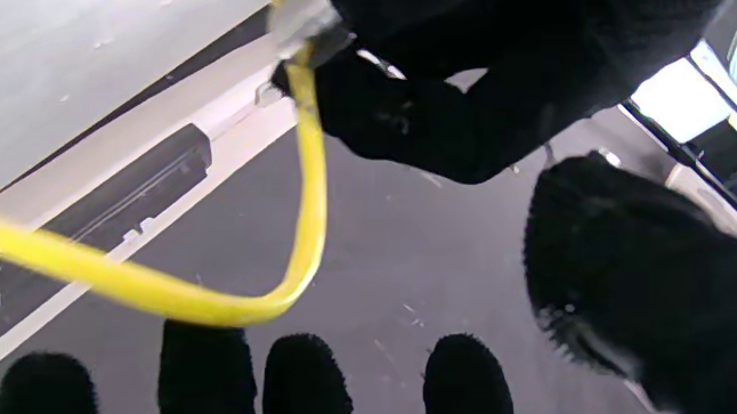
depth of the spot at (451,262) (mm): 667
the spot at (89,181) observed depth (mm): 519
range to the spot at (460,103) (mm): 167
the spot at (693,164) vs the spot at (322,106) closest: spot at (322,106)
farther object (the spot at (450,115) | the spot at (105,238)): spot at (105,238)
